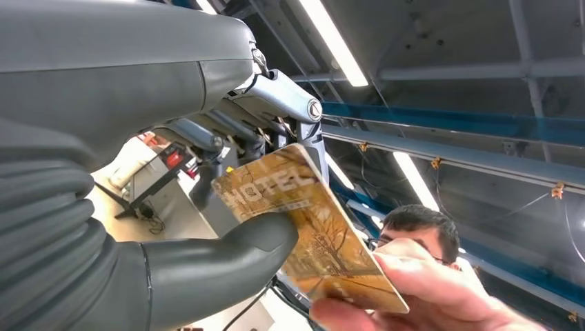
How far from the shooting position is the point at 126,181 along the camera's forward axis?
1.411 m

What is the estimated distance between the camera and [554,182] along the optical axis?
197.7 cm

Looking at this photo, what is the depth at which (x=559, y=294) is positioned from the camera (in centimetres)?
318.5

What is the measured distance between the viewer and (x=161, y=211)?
146.6 centimetres
